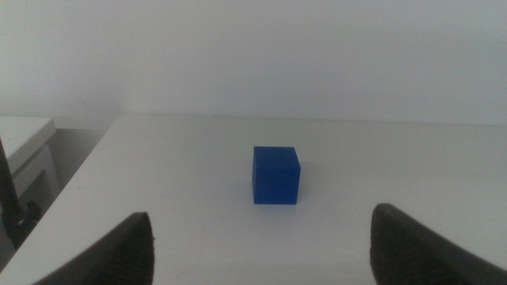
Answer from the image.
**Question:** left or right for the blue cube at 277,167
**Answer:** Confirmed: right.

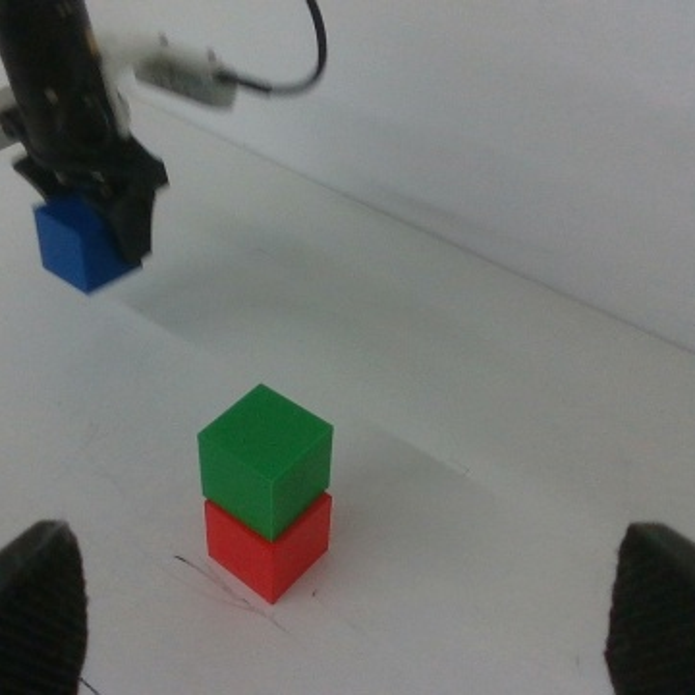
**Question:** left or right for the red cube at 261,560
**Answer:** Confirmed: left.

